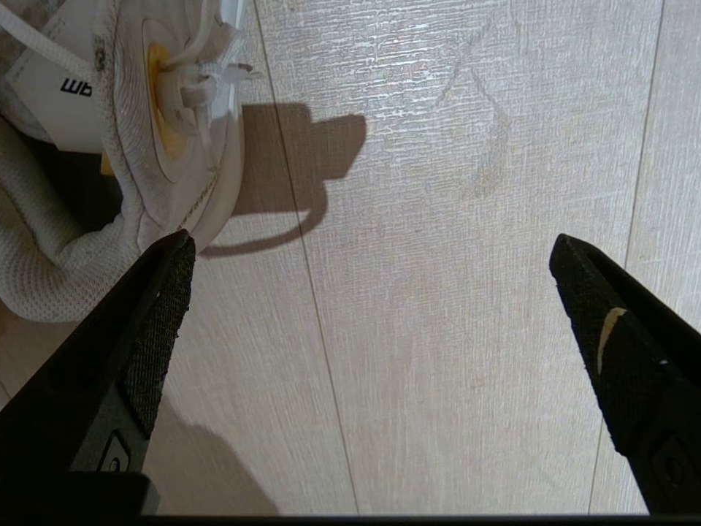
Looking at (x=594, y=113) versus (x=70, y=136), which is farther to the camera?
(x=594, y=113)

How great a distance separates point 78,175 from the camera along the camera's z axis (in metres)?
0.173

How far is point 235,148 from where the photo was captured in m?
0.219

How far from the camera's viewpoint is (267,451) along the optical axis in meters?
0.333

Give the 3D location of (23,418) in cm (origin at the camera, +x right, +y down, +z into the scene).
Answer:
(-4.7, 2.2, 6.5)

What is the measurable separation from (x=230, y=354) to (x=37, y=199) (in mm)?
165

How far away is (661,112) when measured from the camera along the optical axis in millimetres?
258

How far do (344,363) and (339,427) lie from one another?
5.6 centimetres

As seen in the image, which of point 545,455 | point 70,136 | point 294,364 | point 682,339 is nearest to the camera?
point 682,339

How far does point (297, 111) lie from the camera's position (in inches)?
9.15

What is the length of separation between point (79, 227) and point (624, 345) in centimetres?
16.7

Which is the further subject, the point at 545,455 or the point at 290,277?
the point at 545,455

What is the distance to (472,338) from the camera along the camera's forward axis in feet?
1.020

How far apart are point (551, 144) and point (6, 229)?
25.1 cm

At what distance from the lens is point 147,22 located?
122 mm

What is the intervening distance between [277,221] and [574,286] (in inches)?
6.98

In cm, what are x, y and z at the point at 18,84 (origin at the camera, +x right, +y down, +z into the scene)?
(-10.2, -5.5, 14.0)

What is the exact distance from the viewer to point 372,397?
1.057ft

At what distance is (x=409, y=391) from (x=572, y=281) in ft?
0.761

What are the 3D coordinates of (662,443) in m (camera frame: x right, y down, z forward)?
(0.051, 0.029, 0.077)

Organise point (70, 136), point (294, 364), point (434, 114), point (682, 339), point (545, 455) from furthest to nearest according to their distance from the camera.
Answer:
point (545, 455) > point (294, 364) > point (434, 114) > point (70, 136) > point (682, 339)

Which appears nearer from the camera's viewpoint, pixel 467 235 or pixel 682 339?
pixel 682 339

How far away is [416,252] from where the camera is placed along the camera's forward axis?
277 mm
